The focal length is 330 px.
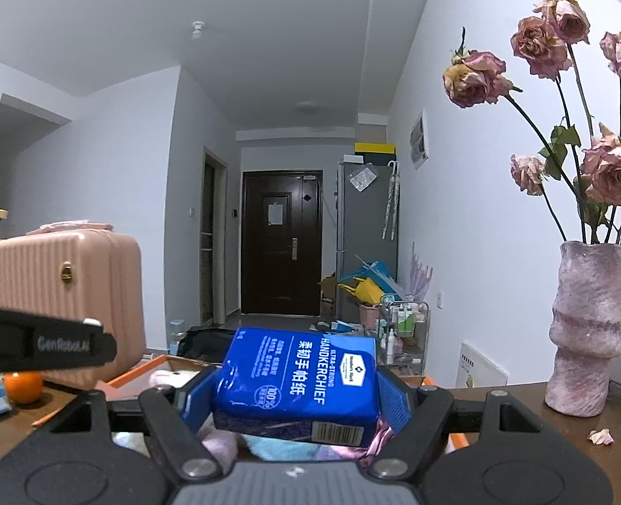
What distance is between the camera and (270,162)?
15.666 ft

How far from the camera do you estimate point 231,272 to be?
4518 mm

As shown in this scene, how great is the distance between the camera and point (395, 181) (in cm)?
290.0

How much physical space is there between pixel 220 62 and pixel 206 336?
2626 millimetres

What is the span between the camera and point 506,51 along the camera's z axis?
81.5 cm

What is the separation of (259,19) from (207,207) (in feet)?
7.61

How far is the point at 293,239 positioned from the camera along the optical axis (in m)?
4.78

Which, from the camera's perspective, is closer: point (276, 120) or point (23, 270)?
point (23, 270)

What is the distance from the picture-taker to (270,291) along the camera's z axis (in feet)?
15.75

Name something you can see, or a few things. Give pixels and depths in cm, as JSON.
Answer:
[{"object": "blue pack", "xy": [300, 381], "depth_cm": 12.4}, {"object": "tray", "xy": [134, 375], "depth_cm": 30.6}]

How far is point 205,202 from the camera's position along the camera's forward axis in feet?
12.12

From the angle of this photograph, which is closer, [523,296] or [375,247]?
[523,296]

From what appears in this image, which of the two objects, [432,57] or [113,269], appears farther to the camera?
[432,57]

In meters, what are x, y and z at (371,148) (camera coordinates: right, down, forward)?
(0.599, -1.027, 3.065)

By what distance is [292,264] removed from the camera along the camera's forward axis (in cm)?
478.3

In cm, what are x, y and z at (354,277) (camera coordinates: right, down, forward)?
(37.1, 20.5, 273.1)

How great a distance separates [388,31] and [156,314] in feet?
9.75

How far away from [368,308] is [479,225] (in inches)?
56.06
